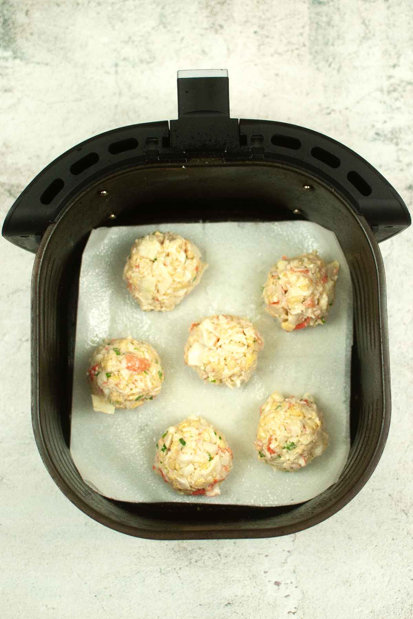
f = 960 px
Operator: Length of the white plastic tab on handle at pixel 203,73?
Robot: 2.7 centimetres
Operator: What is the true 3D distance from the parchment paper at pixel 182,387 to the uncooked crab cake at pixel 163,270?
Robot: 7.7 centimetres
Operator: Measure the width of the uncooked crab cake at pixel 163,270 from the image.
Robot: 4.8 centimetres
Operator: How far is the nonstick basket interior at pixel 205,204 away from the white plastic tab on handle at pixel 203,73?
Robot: 10.2 centimetres
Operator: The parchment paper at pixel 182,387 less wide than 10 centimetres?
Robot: No
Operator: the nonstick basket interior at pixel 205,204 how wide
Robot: 22.0 centimetres
